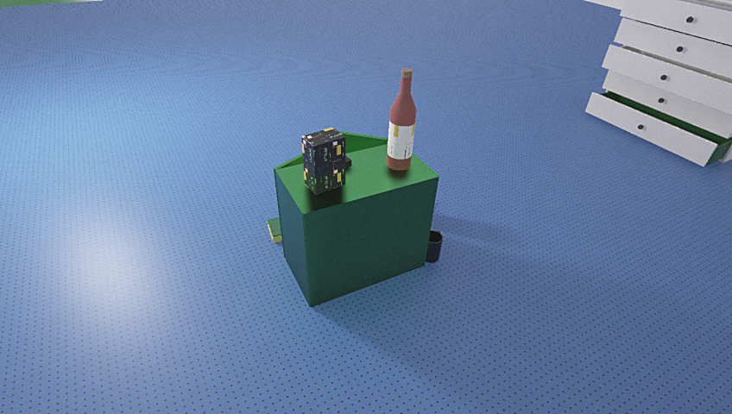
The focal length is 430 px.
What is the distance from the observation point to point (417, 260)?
58.69 inches

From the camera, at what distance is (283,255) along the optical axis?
61.05 inches

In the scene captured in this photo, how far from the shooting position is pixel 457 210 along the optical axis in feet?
5.902

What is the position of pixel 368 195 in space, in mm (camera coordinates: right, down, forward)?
(6, -33, 1208)

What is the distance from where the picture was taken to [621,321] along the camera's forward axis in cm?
136.3

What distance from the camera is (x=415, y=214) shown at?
1346 millimetres

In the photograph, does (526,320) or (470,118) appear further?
(470,118)

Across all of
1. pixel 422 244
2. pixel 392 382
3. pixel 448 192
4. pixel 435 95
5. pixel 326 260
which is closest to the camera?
pixel 392 382

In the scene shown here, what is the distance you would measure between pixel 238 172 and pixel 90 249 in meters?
0.674

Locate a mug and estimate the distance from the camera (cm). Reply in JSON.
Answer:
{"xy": [434, 247], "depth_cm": 149.7}

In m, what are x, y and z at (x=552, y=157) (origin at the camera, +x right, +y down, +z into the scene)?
(0.948, -0.253, 2.172)

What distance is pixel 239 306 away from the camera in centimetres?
136.2

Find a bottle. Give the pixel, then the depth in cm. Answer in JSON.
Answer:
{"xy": [401, 125], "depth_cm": 122.4}

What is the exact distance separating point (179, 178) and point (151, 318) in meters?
0.784

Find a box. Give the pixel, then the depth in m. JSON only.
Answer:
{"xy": [324, 159], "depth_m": 1.151}

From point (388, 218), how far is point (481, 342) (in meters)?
0.467

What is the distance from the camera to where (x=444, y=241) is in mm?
1637

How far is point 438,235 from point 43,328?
1283 mm

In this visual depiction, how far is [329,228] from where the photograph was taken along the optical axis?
1205 mm
